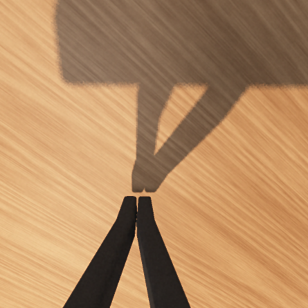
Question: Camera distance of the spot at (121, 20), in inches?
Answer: 4.5 in

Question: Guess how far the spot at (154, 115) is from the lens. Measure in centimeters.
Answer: 13.1 cm

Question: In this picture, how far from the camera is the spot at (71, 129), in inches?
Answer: 5.2 in

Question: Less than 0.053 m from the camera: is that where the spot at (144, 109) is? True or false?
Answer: False

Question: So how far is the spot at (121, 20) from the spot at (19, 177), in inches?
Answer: 4.3 in

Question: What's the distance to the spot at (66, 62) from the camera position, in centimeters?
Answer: 12.0 cm

